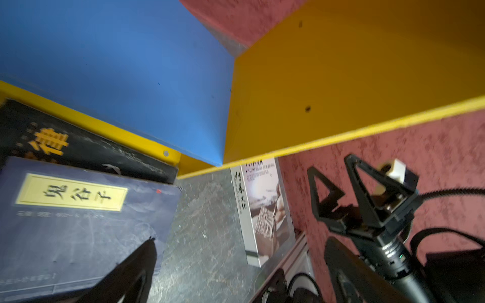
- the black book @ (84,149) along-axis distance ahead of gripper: 142 millimeters.
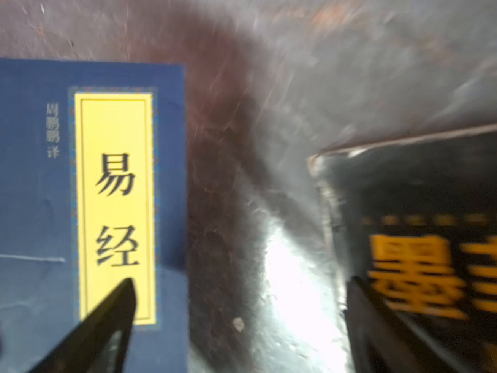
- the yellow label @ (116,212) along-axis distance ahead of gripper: 22 millimeters.
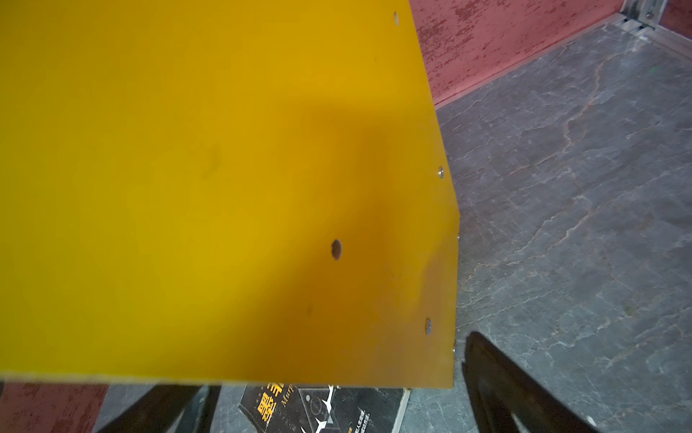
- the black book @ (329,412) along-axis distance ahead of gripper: 94 millimeters.
